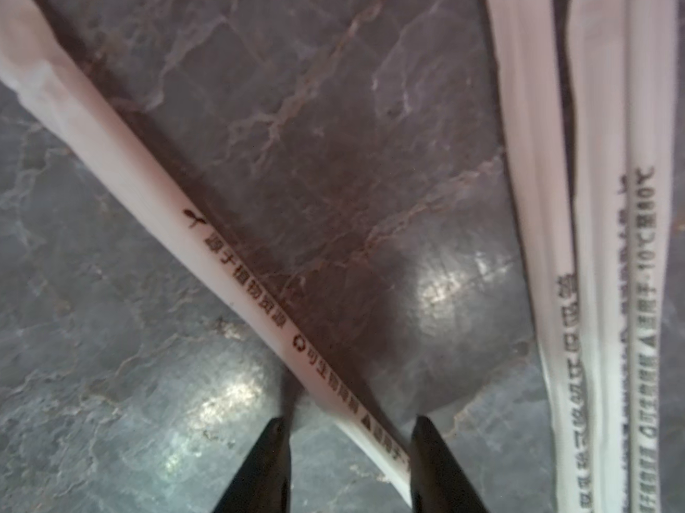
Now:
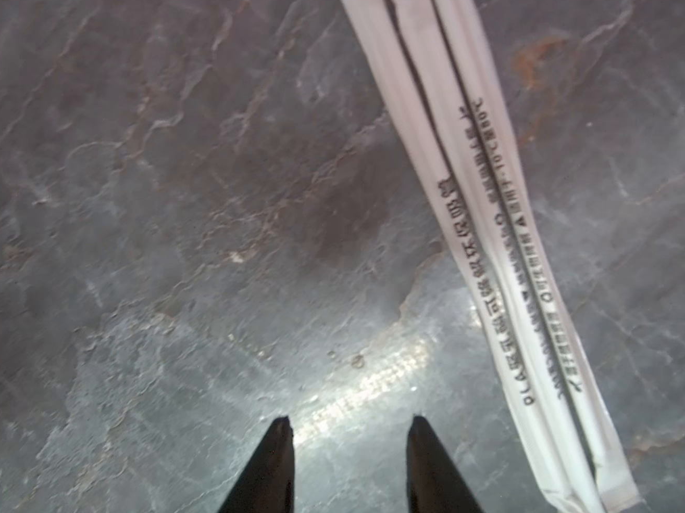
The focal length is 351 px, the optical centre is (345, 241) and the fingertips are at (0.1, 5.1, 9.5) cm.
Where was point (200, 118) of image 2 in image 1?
[196, 109]
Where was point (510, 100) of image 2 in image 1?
[676, 172]
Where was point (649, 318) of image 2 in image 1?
out of view
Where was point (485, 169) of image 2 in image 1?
[626, 268]
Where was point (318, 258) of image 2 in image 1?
[356, 346]
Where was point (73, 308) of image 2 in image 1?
out of view
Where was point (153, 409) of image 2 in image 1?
out of view
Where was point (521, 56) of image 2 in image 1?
out of view
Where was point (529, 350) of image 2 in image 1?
[607, 488]
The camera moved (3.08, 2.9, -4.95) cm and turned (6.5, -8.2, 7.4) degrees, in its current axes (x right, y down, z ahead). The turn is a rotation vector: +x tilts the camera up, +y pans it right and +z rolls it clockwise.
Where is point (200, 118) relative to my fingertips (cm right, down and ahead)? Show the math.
Match in image 1: (196, 109)
Lens distortion: small
Without the rotation = (196, 109) rotated by (-6.5, 8.2, -7.4) degrees = (244, 173)
Parallax in y = 173 − 118 = 55 px
Pixels from centre = 173 − 241 = -68 px
Depth = (focal length × move down − pixels from centre × move ahead) ÷ parallax = (351 × 2.9 − (-68) × (-4.95)) ÷ 55 = (1017.9 − 336.6) ÷ 55 = 681.3 ÷ 55 = 12.4 cm
Right of the camera ≈ -5.1 cm
Down from the camera ≈ -4.0 cm
From the fingertips = (right, down, depth) − fingertips = (-5.1, -4.0, 12.4) − (0.1, 5.1, 9.5) = (-5.2, -9.1, 2.9) cm
If I closed now, would that point be between the fingertips? no
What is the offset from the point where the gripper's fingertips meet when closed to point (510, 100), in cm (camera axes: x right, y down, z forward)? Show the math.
Match in image 1: (676, 172)
Lens distortion: small
Without the rotation = (676, 172) rotated by (-6.5, 8.2, -7.4) degrees = (764, 154)
Parallax in x = 764 − 510 = 254 px
Pixels from centre = 764 − 345 = 419 px
Depth = (focal length × move right − pixels from centre × move ahead) ÷ parallax = (351 × 3.08 − 419 × (-4.95)) ÷ 254 = (1081.08 − (-2074.05)) ÷ 254 = 3155.13 ÷ 254 = 12.4 cm
Right of the camera ≈ 5.8 cm
Down from the camera ≈ -4.6 cm
From the fingertips = (right, down, depth) − fingertips = (5.8, -4.6, 12.4) − (0.1, 5.1, 9.5) = (5.7, -9.7, 2.9) cm
If I closed now, would that point be between the fingertips? no
